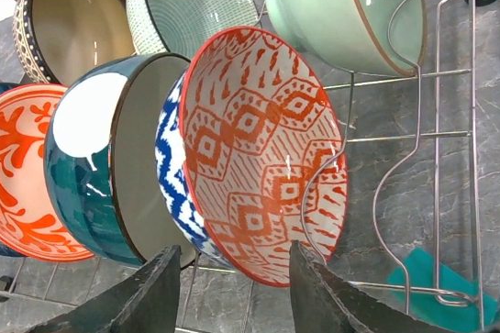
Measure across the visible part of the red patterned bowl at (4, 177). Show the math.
True size: about 9.9 cm
Edges: (7, 92), (33, 257)
Size in pixels = sqrt((33 - 7)^2 + (257 - 92)^2) = 167 px
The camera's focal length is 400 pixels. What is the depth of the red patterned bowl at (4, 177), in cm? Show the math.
Depth = focal length * true size / size in pixels = 400 * 9.9 / 167 = 23.7 cm
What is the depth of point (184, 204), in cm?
14.5
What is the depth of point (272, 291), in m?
0.253
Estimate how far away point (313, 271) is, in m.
0.111
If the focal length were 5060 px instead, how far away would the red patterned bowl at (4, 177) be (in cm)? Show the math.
Depth = focal length * true size / size in pixels = 5060 * 9.9 / 167 = 300.0 cm
